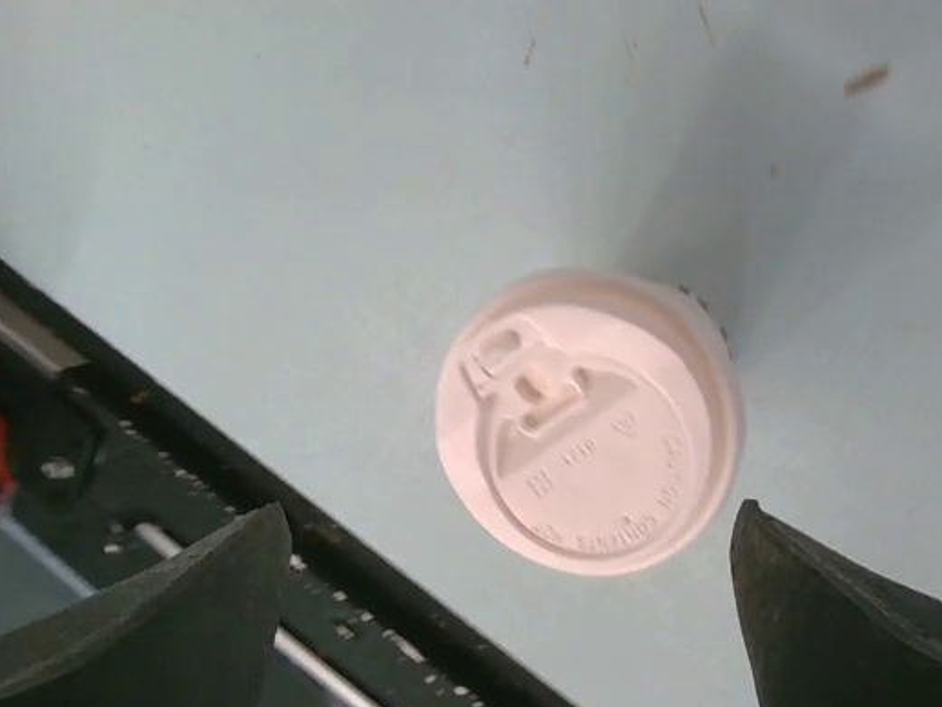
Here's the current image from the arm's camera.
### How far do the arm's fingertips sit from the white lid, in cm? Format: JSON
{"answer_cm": 7.1}

